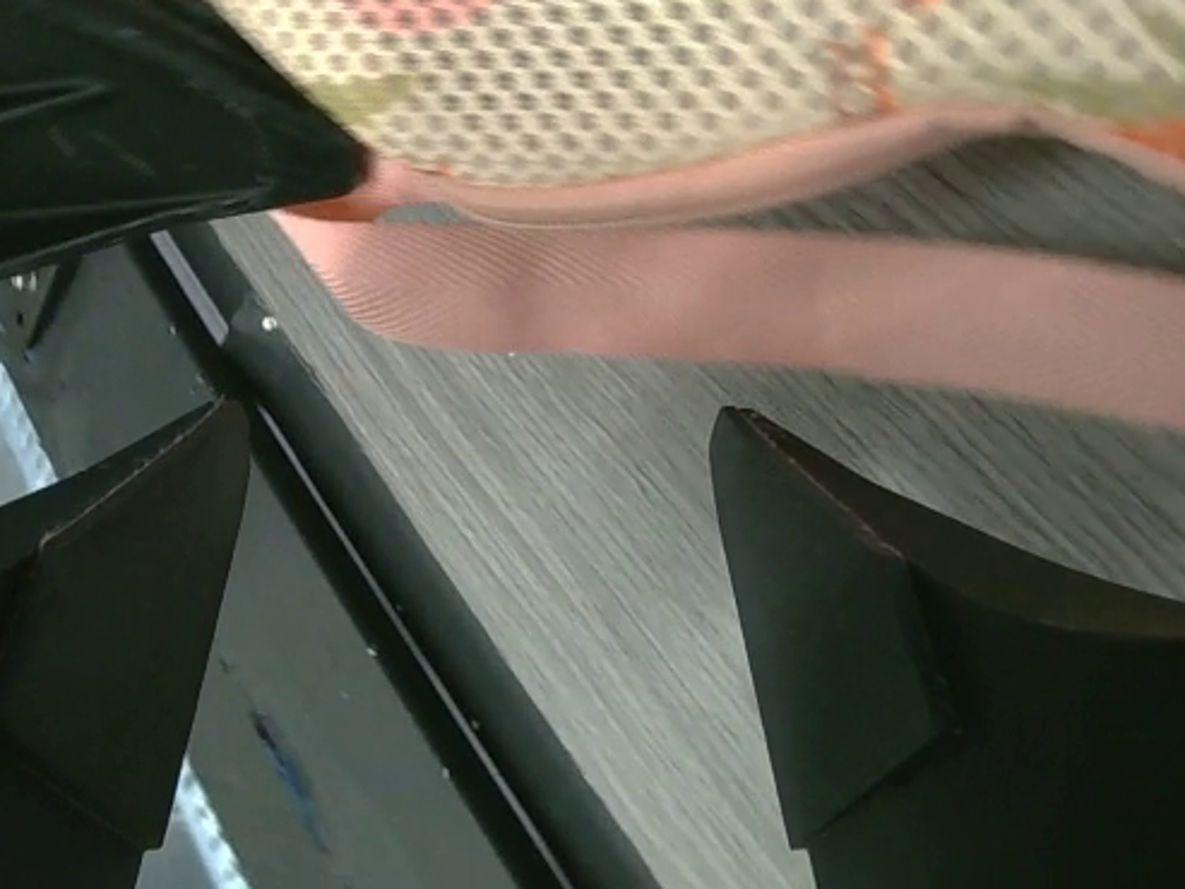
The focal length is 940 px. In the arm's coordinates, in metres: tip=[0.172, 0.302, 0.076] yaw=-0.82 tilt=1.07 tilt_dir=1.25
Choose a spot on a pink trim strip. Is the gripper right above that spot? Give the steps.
Pink trim strip: pixel (729, 303)
Going straight down, the gripper lands at: (676, 401)
Gap right in the image ~ 0.017 m
Gap up in the image ~ 0.020 m
Image right, in the arm's axes = (cos(yaw), sin(yaw)) = (cos(-0.82), sin(-0.82)) = (0.682, -0.731)
Image up, in the arm's axes = (-sin(yaw), cos(yaw)) = (0.731, 0.682)
Move = gap right * image right + gap up * image up = 0.017 * (0.682, -0.731) + 0.020 * (0.731, 0.682) = (0.026, 0.001) m
Goal = tip + move = (0.172, 0.302) + (0.026, 0.001) = (0.198, 0.303) m
Distance to move = sqrt(0.026**2 + 0.001**2) = 0.026 m
Lined up (within 0.02 m)? 0.026 >= 0.02, so no
